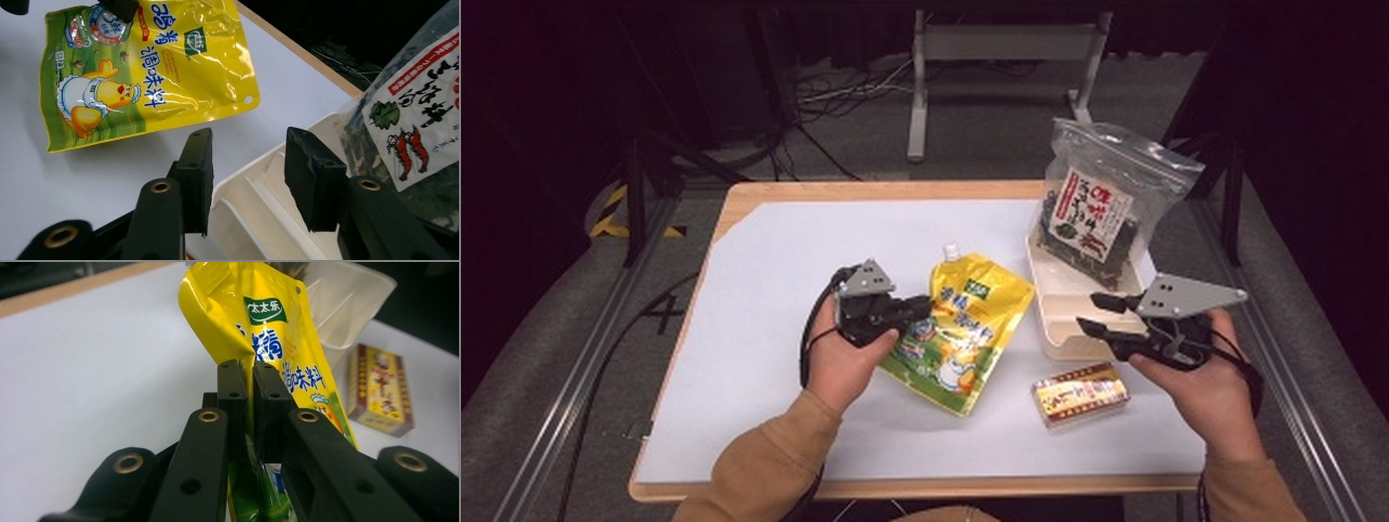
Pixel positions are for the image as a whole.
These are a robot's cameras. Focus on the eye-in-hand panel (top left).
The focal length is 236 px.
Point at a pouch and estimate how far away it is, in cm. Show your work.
Pixel: (146, 70)
Edge pixels: (38, 85), (247, 42)
Size in pixels = sqrt((247 - 38)^2 + (85 - 42)^2) = 213 px
True size: about 20.2 cm
Distance = focal length * true size / size in pixels = 236 * 20.2 / 213 = 22.4 cm
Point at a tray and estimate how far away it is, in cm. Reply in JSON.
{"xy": [260, 216], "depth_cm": 20.2}
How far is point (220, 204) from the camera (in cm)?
16.0
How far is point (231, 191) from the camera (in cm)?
21.4
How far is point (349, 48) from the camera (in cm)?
203.9
